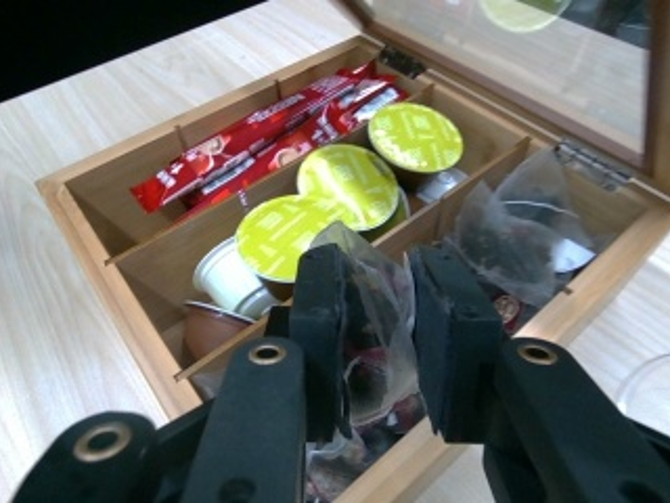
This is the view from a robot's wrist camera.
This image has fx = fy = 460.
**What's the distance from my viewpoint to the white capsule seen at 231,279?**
222 millimetres.

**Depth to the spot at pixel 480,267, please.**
204 millimetres.

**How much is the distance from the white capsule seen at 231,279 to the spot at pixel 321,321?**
156 millimetres.

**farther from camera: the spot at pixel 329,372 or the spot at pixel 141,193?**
The spot at pixel 141,193.

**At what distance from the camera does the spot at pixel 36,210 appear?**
329 millimetres.

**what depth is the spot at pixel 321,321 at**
74 millimetres.

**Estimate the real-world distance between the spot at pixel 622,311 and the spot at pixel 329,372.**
250 millimetres.

